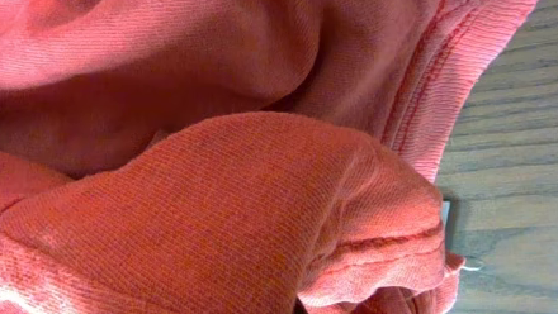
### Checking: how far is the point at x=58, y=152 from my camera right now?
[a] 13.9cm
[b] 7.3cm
a

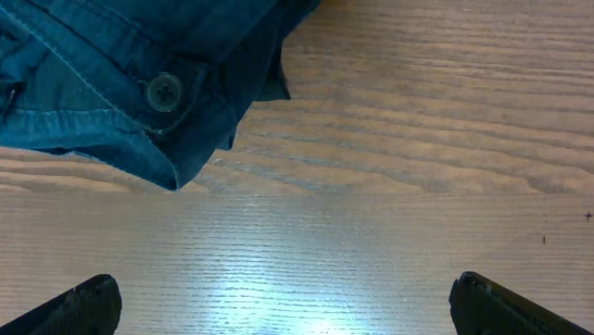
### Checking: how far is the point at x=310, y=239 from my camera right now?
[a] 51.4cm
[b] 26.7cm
b

